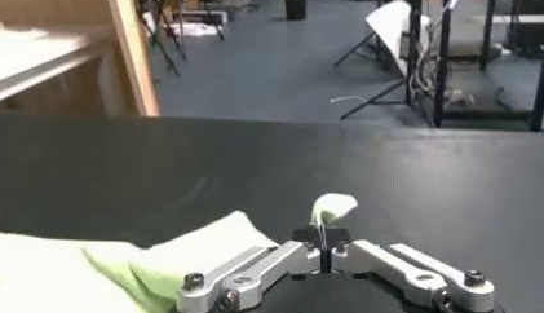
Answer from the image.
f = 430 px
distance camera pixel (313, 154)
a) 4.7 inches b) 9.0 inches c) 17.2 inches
c)
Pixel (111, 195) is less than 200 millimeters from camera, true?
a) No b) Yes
a)
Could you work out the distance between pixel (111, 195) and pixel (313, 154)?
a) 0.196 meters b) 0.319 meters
a)
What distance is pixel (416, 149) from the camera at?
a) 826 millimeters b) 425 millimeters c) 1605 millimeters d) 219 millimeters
b)
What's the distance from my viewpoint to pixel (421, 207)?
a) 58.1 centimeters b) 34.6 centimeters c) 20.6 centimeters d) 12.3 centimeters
b)
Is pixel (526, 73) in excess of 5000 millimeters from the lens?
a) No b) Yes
a)
